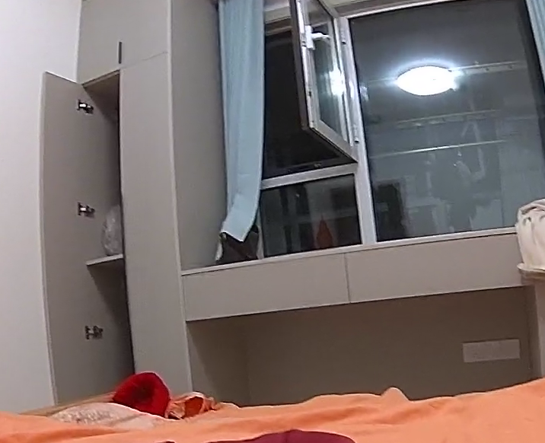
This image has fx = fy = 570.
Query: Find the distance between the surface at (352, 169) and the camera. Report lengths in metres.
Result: 2.86 metres.
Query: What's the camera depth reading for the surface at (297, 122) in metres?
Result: 3.01 metres.
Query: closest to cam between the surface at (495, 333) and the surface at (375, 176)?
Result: The surface at (495, 333).
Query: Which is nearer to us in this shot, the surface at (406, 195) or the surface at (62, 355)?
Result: The surface at (62, 355).
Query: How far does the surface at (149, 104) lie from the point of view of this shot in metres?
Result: 2.55 metres.
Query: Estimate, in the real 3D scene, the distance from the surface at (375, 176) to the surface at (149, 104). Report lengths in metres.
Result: 1.22 metres.
